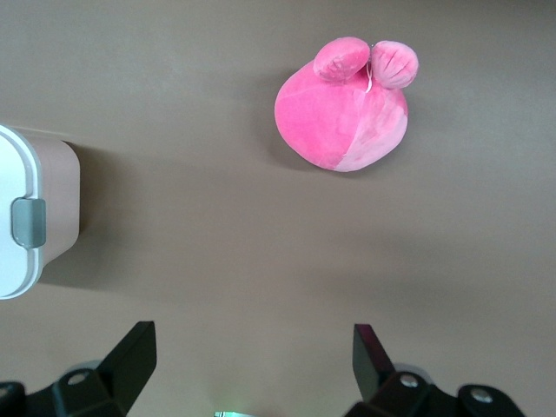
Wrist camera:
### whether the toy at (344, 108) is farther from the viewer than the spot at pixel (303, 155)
No.

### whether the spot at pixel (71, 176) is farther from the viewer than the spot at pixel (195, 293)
No.

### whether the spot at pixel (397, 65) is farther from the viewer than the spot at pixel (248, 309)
No.

